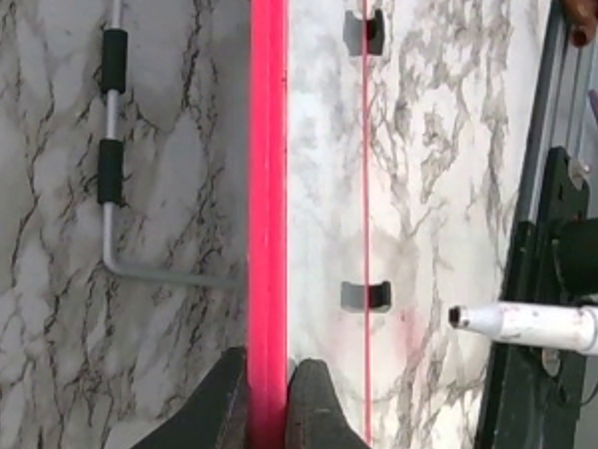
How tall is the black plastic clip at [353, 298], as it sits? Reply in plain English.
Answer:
It's 1.8 centimeters tall.
